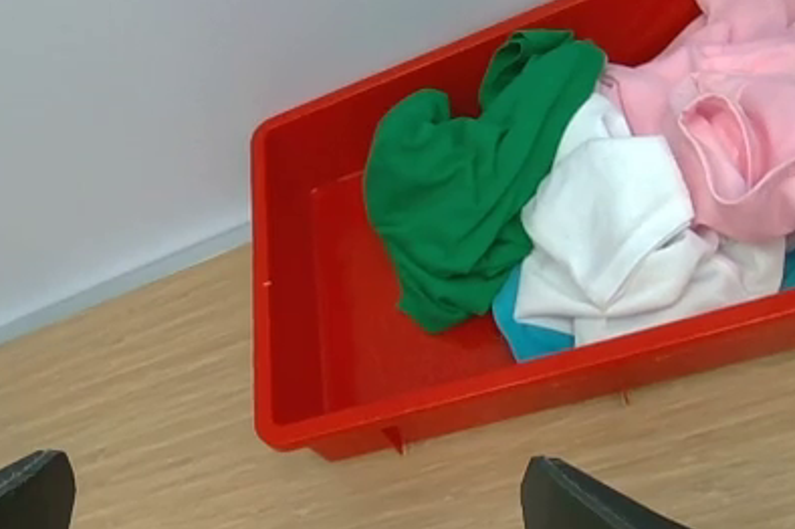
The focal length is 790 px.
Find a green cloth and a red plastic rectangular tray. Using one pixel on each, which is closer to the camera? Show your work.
Green cloth: at (448, 180), depth ≈ 51.6 cm
Red plastic rectangular tray: at (350, 378), depth ≈ 57.9 cm
Comparison: 51.6 < 57.9
Closer: green cloth
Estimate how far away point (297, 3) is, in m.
0.552
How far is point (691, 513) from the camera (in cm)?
43.8
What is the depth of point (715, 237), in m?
0.434
